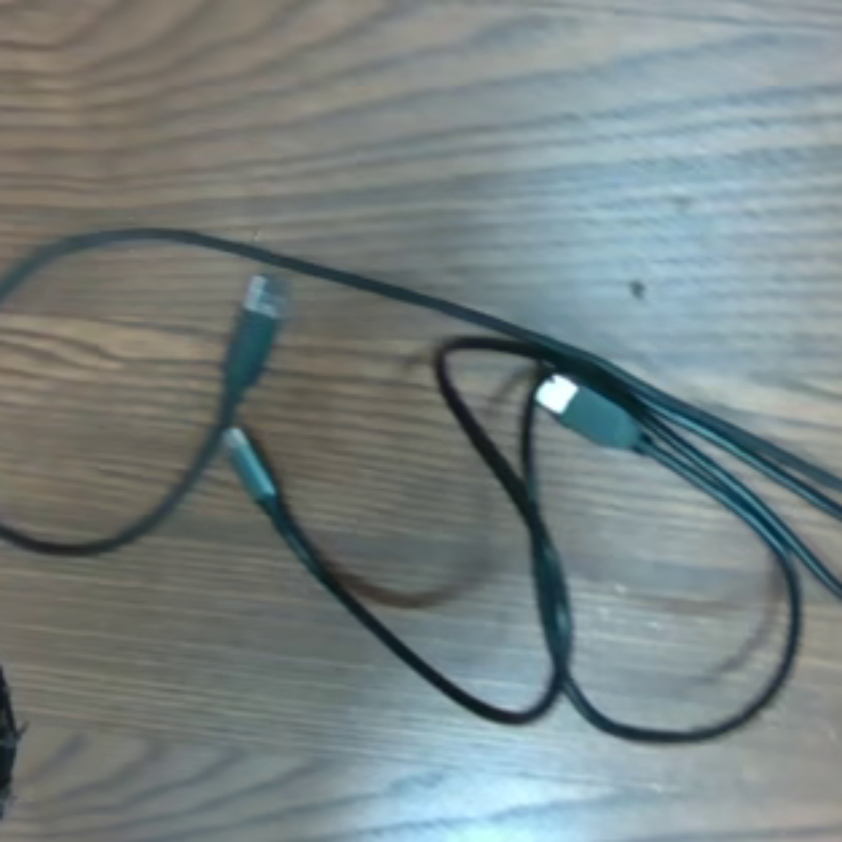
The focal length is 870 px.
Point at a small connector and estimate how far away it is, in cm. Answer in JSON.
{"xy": [583, 408], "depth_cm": 31.6}
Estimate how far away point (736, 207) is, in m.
0.31
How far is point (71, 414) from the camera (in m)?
0.33
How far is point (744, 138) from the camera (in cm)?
30.8
